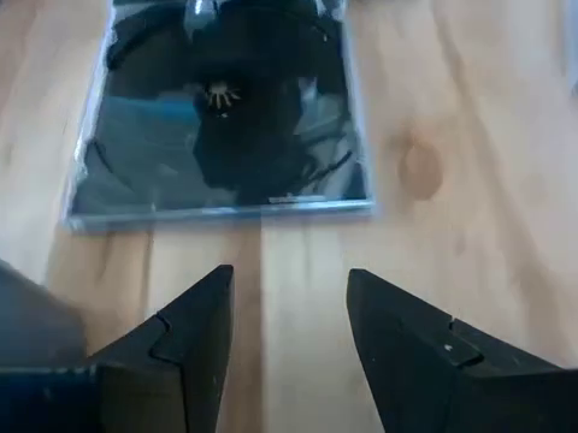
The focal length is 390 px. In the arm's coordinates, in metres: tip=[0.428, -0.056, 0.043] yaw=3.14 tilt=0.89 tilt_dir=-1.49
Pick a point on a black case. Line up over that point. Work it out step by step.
Black case: pixel (224, 120)
Spot straight below the gripper: (301, 318)
Offset right in the image ≈ -0.029 m
Offset up in the image ≈ 0.085 m
Image right, in the arm's axes = (cos(yaw), sin(yaw)) = (cos(3.14), sin(3.14)) = (-1.000, 0.002)
Image up, in the arm's axes = (-sin(yaw), cos(yaw)) = (-0.002, -1.000)
Move = offset right × image right + offset up × image up = -0.029 × (-1.000, 0.002) + 0.085 × (-0.002, -1.000) = (0.029, -0.085) m
Goal = tip + move = (0.428, -0.056) + (0.029, -0.085) = (0.457, -0.141) m
Length of the move = √(0.029² + (-0.085)²) = 0.090 m
Already lined up (within 0.02 m)? 0.090 ≥ 0.02, so no
